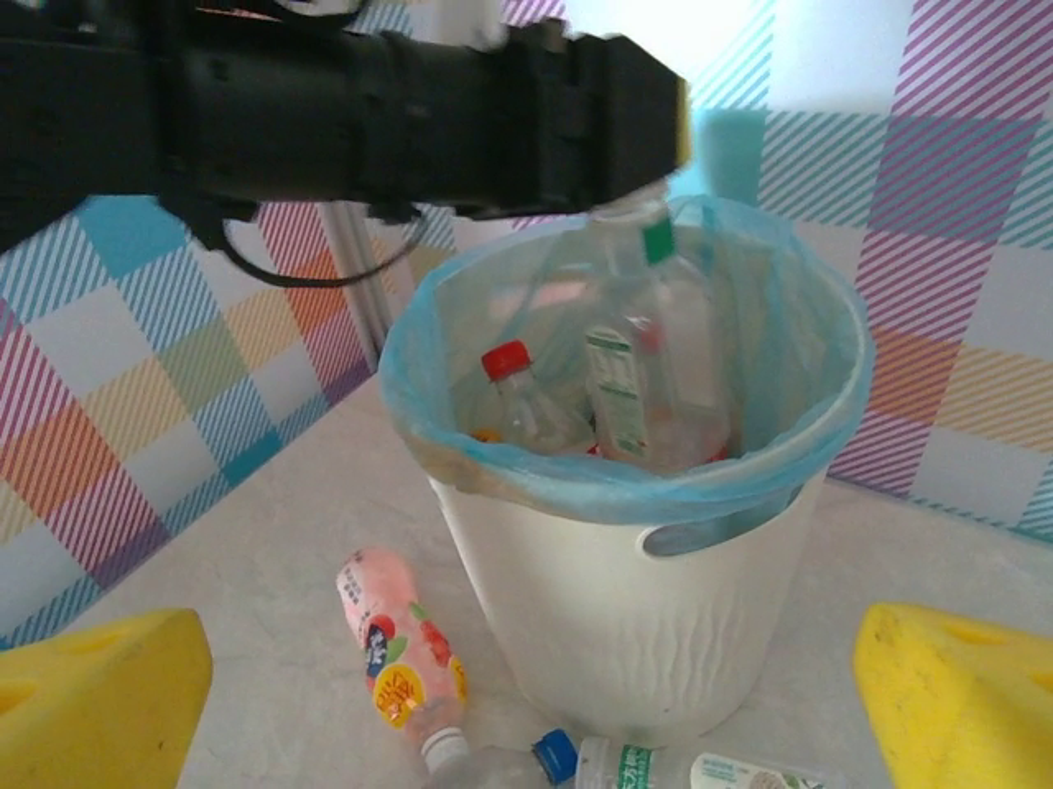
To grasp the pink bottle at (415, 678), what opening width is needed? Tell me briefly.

The width of the pink bottle at (415, 678) is 6.2 cm.

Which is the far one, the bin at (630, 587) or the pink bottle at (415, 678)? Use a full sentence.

Ranking the bin at (630, 587) and the pink bottle at (415, 678) by depth, the farther comes out as the pink bottle.

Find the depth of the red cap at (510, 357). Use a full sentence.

Looking through the camera, the red cap at (510, 357) is about 41.2 cm away.

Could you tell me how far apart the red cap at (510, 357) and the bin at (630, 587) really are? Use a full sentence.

A straight line from the red cap at (510, 357) to the bin at (630, 587) would be 16.4 cm long.

